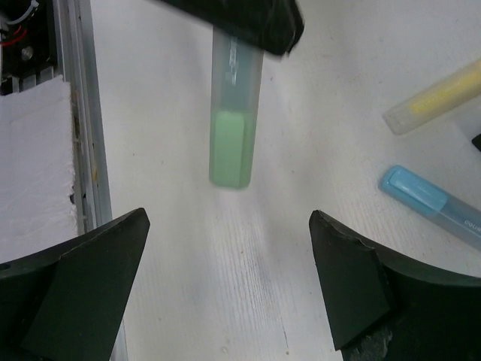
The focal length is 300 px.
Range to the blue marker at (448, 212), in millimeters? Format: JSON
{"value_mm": 213}

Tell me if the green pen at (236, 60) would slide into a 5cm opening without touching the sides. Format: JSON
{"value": true}

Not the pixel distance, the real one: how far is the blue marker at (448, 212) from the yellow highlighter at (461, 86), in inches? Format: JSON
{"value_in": 3.9}

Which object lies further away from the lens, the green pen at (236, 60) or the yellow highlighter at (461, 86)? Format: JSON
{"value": "yellow highlighter"}

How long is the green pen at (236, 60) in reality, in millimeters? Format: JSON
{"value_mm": 70}

